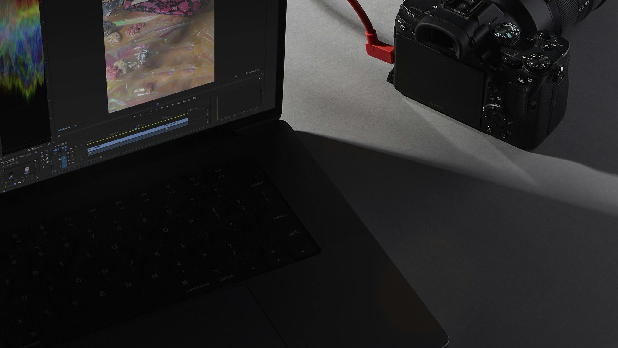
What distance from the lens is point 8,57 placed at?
807 mm

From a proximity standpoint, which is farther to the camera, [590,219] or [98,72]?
[590,219]

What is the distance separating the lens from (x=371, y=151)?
3.58ft

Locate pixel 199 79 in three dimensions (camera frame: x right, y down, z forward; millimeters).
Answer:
(-107, -93, 933)

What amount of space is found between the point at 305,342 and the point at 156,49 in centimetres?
30

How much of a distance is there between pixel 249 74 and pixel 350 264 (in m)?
0.22

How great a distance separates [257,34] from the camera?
3.12ft

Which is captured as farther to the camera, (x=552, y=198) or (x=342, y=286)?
(x=552, y=198)

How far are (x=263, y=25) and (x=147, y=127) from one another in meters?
0.15

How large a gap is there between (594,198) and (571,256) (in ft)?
0.33

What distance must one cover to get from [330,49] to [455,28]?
0.21m

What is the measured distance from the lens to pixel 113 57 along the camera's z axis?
2.83 feet

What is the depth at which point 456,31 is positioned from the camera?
3.51 feet

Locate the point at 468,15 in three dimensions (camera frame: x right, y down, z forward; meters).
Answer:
(0.17, -0.17, 1.08)

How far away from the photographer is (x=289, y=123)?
3.63 feet

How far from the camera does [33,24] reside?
2.64ft

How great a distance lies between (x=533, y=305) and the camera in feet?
3.05

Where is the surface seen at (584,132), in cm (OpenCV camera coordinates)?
(32, -5, 114)

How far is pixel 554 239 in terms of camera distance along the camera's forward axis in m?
1.00

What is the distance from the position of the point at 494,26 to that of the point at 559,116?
13 cm
